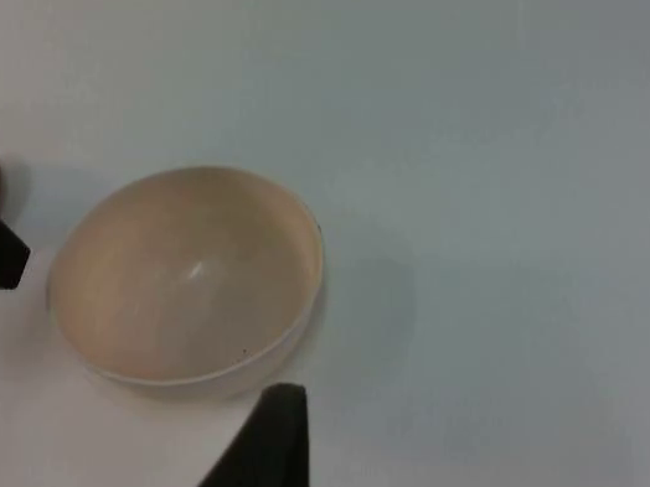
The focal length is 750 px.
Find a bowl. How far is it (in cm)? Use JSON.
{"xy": [187, 278], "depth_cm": 47.3}
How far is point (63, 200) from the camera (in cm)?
52.8
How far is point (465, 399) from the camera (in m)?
0.417
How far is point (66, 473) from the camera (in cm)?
39.9
